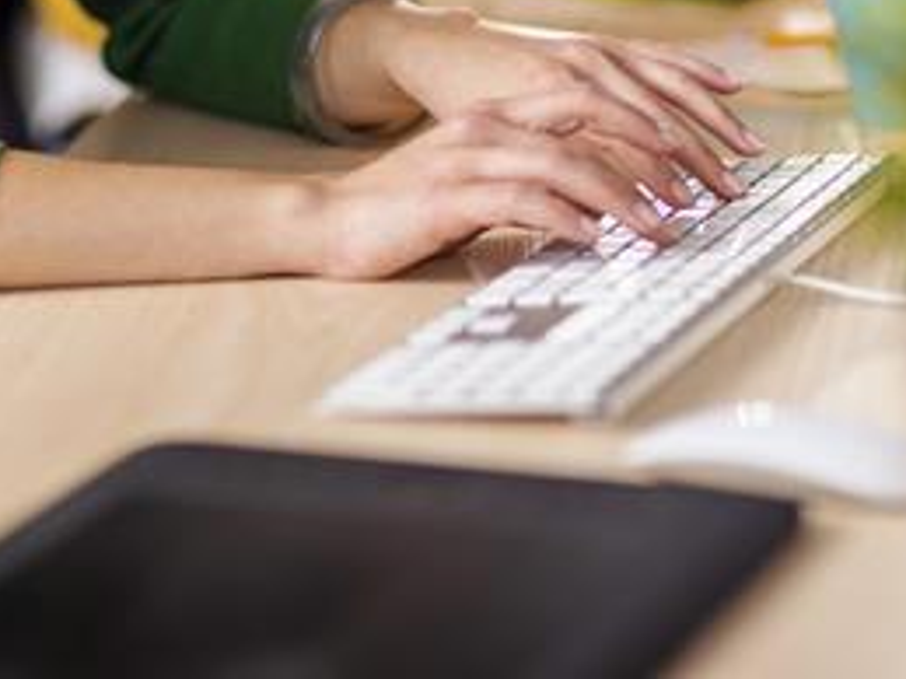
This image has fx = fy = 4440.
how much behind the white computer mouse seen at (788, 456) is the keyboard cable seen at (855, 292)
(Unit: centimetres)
That's about 22 cm.
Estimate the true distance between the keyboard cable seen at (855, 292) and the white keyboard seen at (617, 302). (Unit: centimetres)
Roughly 10 cm in a straight line.
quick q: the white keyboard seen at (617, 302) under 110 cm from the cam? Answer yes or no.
No.
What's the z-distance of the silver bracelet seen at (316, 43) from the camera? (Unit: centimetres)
Somewhere near 202 cm.
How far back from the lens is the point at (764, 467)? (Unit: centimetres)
Maybe 144 cm.
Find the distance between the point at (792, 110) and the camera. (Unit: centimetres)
It's about 202 cm away.
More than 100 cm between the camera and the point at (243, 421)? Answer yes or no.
Yes.
